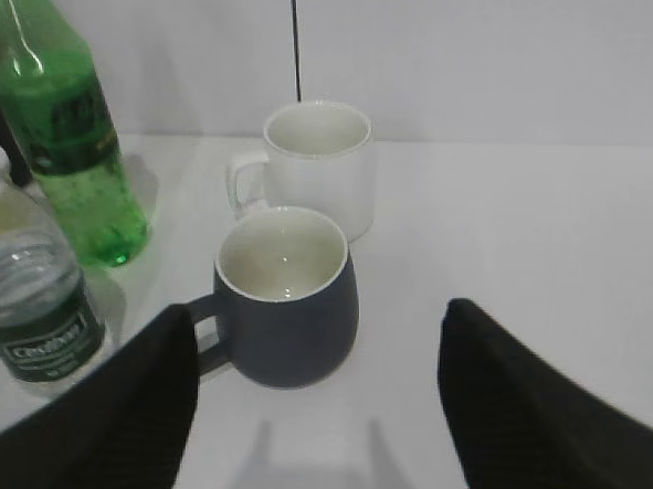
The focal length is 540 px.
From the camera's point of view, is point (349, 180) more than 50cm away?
no

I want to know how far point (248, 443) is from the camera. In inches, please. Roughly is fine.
around 12in

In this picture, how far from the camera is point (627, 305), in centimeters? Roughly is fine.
around 36cm

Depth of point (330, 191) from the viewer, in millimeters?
around 384mm

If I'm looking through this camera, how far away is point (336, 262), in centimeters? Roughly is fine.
around 32cm

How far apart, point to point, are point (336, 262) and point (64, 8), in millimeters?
around 354mm

